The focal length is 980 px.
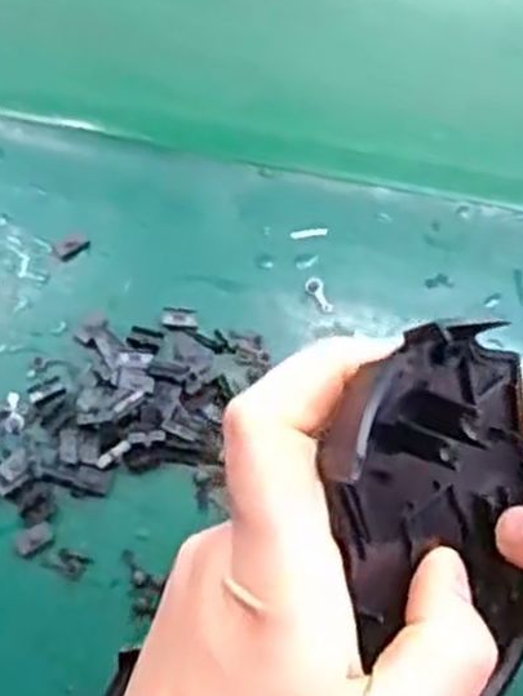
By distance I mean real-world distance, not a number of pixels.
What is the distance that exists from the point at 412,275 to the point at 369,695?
0.20 metres

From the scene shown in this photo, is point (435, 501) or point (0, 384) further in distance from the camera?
point (0, 384)

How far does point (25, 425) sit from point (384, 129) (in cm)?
20.2

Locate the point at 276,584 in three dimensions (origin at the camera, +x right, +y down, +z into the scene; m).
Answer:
(0.003, 0.050, 0.211)

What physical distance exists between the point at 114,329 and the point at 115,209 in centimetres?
5.3

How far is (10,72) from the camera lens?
1.414 feet

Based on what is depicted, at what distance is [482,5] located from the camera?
0.45 m

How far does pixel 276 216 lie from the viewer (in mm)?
405

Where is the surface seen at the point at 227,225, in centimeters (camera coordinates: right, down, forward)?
(-1.4, -5.1, 40.2)

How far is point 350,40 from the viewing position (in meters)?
0.45

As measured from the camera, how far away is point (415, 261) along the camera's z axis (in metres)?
0.40

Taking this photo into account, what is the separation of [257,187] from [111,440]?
0.404 feet

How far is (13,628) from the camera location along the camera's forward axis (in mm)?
359

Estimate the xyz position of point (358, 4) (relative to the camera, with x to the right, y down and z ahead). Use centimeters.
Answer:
(4.4, -15.8, 44.9)

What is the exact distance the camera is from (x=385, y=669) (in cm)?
22.8

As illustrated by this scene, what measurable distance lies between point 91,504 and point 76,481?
1.0 cm

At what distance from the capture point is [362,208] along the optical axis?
0.41m

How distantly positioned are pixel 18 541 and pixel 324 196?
0.18 m

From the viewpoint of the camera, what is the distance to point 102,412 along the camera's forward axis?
371 millimetres
